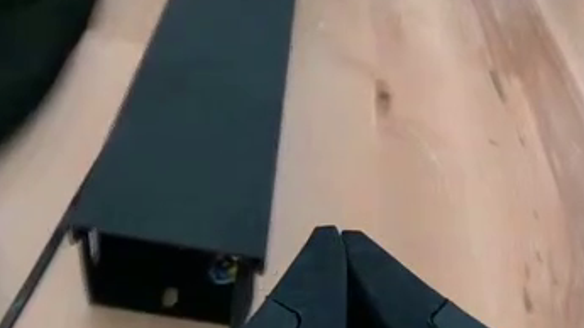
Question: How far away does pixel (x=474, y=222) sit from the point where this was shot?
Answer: The distance between the lens and pixel (x=474, y=222) is 22.2 centimeters.

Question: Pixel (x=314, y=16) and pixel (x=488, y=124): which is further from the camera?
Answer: In this photo, of pixel (x=314, y=16) and pixel (x=488, y=124), the more distant one is pixel (x=314, y=16).

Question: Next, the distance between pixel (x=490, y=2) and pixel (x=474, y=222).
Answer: Straight-line distance, pixel (x=490, y=2) to pixel (x=474, y=222): 20.5 centimeters.

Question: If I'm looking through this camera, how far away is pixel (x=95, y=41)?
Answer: Measured from the camera, pixel (x=95, y=41) is 26.6 centimeters away.

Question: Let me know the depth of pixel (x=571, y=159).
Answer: In this image, the depth of pixel (x=571, y=159) is roughly 26.2 centimeters.

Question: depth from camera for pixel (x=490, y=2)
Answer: From where the picture was taken, pixel (x=490, y=2) is about 36.7 centimeters away.

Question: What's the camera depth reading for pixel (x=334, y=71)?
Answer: The estimated depth of pixel (x=334, y=71) from the camera is 28.0 centimeters.

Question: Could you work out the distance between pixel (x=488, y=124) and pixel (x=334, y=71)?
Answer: A straight line from pixel (x=488, y=124) to pixel (x=334, y=71) would be 8.1 centimeters long.

